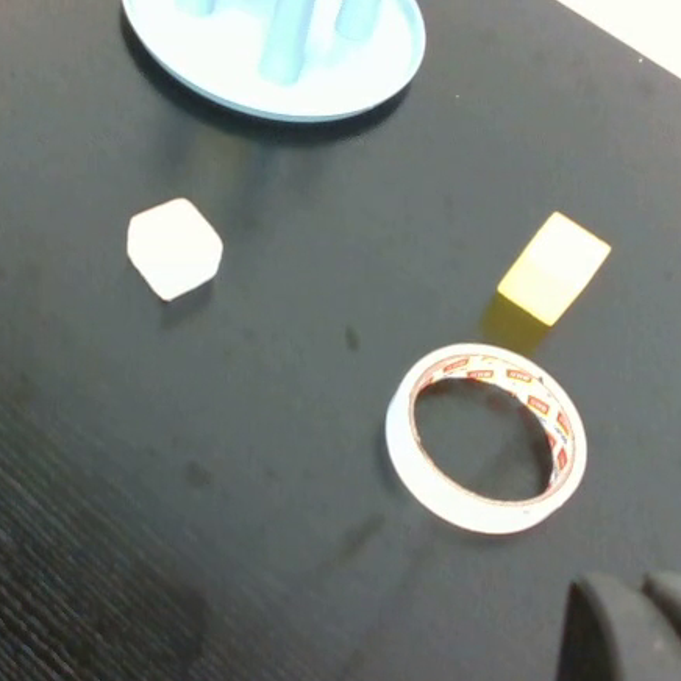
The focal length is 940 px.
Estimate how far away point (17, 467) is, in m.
0.408
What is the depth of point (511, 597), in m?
0.426
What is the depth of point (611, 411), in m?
0.494
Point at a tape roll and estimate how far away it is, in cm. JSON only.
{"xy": [481, 363], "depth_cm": 47.8}
